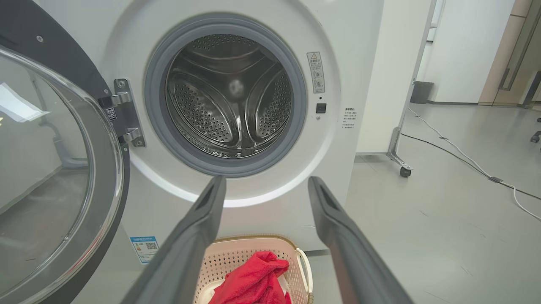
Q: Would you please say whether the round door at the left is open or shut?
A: Open
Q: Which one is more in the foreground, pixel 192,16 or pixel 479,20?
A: pixel 192,16
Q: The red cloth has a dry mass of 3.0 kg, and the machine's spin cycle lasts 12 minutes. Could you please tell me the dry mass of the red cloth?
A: 3.0 kg
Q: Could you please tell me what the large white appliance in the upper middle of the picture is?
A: A washing machine
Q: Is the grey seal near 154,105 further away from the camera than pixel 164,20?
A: yes
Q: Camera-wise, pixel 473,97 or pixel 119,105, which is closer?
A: pixel 119,105
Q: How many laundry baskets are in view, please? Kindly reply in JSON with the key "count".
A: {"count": 1}
